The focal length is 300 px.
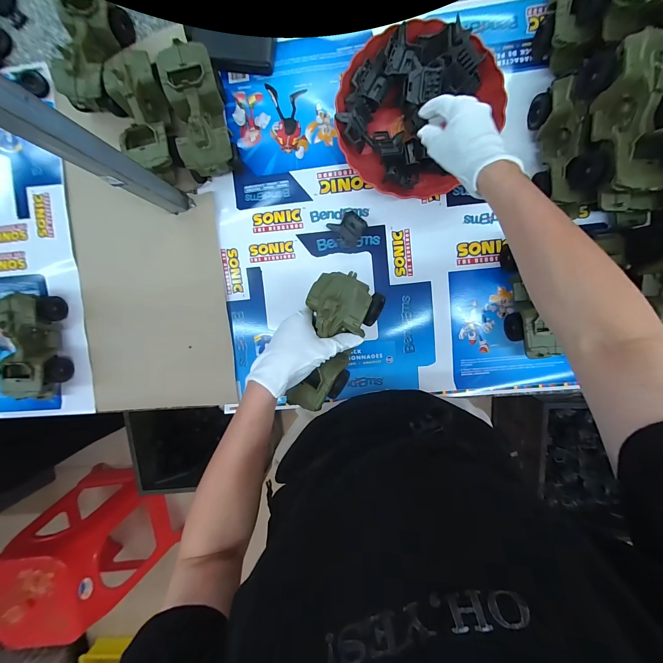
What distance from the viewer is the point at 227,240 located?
524 mm

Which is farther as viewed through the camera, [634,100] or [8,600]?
[8,600]

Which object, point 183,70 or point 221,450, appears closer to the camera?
point 221,450

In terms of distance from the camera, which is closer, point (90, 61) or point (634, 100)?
point (634, 100)

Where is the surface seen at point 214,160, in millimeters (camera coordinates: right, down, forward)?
(-177, -260, 457)

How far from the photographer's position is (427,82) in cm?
42.9

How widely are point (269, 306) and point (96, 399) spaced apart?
379mm

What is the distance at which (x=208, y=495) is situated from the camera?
31.1cm

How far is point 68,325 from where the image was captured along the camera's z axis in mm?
568

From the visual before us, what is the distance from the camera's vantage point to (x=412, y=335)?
519 mm

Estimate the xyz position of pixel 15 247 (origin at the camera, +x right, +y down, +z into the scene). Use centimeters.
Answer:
(-58.0, -15.5, 55.2)

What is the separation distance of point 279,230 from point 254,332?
184 millimetres

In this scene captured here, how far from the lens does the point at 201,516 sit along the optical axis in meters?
0.304

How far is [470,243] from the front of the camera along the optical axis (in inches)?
19.60

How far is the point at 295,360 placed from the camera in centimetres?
34.7

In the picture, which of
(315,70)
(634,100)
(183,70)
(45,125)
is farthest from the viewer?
(315,70)

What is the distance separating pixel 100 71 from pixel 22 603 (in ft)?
4.528

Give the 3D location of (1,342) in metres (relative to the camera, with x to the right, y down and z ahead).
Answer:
(-0.611, 0.021, 0.557)

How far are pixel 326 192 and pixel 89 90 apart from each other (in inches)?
15.48

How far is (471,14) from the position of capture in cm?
47.1

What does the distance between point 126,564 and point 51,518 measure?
0.372 m

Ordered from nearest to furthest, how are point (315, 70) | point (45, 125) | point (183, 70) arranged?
point (45, 125) → point (183, 70) → point (315, 70)

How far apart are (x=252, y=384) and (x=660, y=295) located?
540 millimetres
